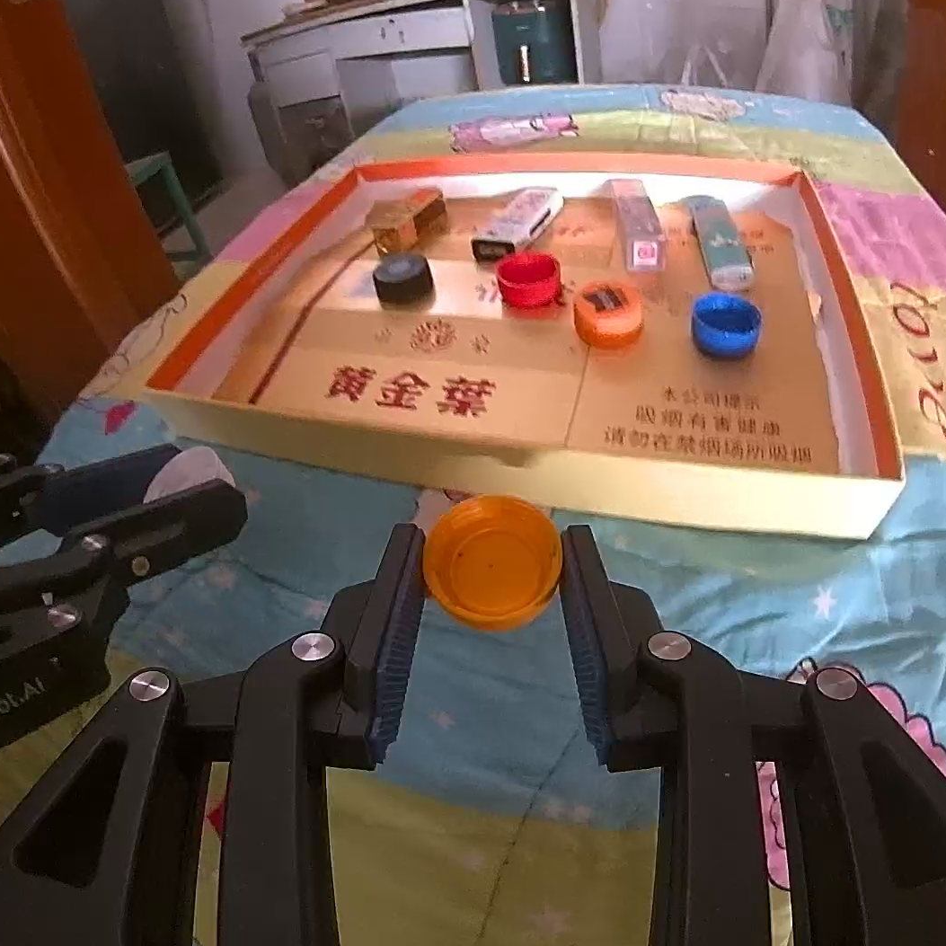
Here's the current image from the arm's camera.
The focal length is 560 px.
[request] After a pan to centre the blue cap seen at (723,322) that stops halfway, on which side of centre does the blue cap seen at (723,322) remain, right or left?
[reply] right
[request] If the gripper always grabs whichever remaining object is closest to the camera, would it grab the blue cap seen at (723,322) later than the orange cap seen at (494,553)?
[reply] yes
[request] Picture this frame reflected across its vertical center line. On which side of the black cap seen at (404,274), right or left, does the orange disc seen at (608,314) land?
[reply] left
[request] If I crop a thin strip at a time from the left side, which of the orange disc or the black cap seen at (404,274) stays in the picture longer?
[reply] the orange disc
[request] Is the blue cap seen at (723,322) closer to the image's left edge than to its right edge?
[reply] no
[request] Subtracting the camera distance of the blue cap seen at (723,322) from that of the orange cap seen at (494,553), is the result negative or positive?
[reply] negative
